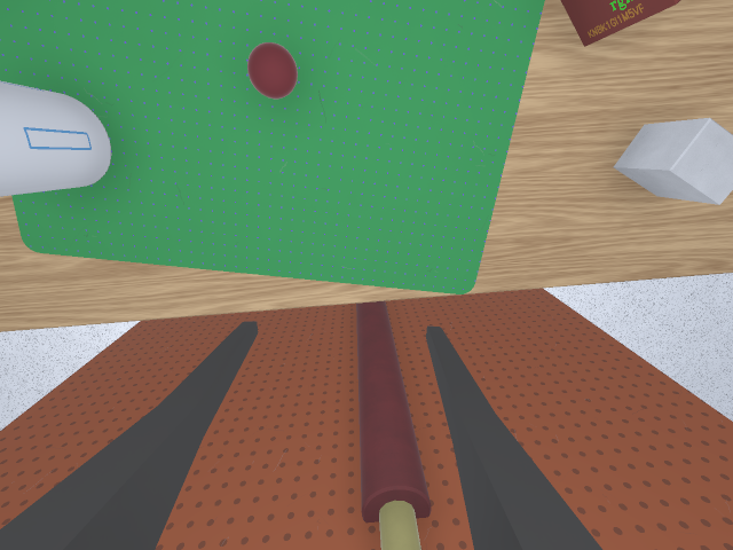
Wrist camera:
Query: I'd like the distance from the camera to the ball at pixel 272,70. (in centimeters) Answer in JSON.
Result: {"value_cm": 24.2}
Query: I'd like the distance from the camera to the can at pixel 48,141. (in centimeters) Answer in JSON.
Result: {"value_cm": 22.6}
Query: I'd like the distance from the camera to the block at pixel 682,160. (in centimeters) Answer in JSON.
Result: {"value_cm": 25.2}
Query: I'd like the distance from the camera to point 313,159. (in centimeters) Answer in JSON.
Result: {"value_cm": 29.9}
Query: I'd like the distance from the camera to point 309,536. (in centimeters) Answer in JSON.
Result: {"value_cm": 42.0}
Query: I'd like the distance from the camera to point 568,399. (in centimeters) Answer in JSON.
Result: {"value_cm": 61.0}
